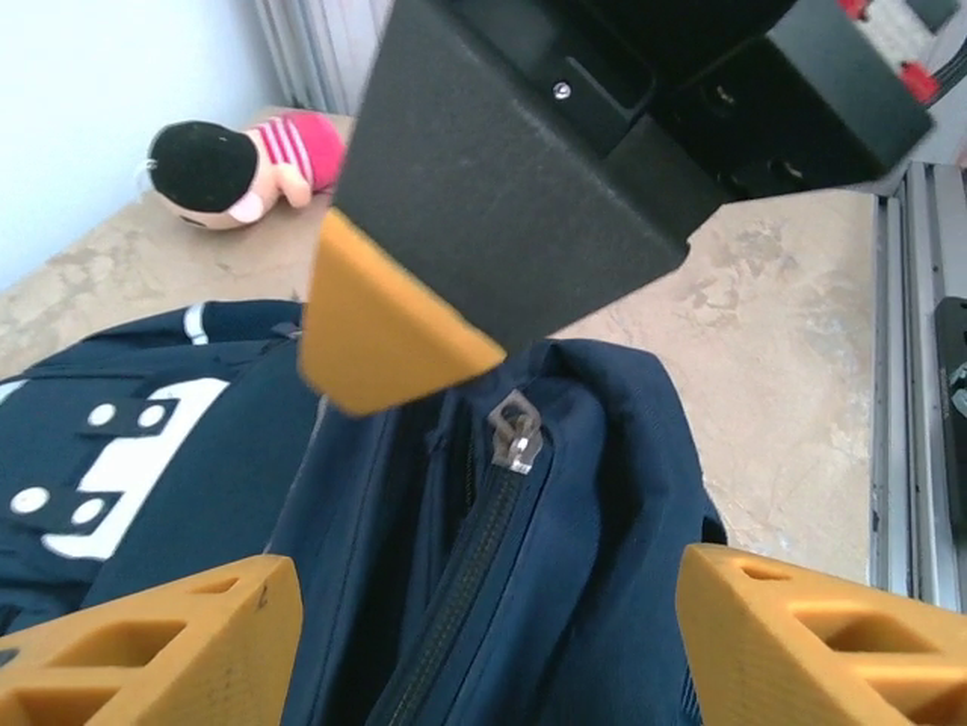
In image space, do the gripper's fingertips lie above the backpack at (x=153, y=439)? No.
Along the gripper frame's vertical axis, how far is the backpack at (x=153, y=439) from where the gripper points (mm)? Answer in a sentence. It's 105 mm down.
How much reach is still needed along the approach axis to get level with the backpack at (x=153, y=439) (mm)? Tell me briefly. About 195 mm along the axis.
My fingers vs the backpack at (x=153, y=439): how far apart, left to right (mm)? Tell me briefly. Best guess: 180 mm left.
